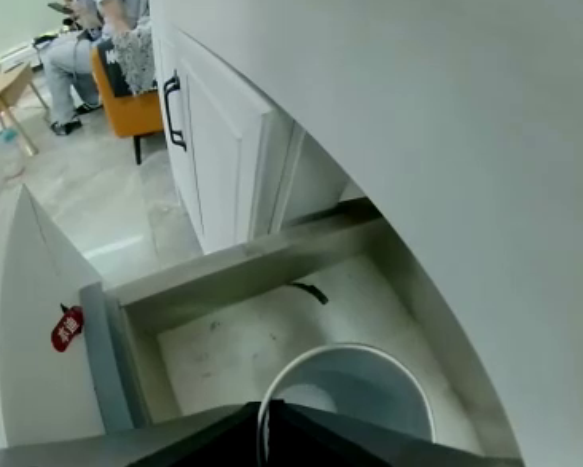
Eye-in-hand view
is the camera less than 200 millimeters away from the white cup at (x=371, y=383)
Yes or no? Yes.
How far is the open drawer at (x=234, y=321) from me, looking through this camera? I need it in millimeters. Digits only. 166
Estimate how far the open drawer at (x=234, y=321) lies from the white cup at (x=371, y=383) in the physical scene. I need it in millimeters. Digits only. 105
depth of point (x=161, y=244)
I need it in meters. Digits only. 0.767
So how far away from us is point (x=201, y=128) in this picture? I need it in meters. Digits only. 0.261
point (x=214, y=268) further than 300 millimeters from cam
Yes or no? No.
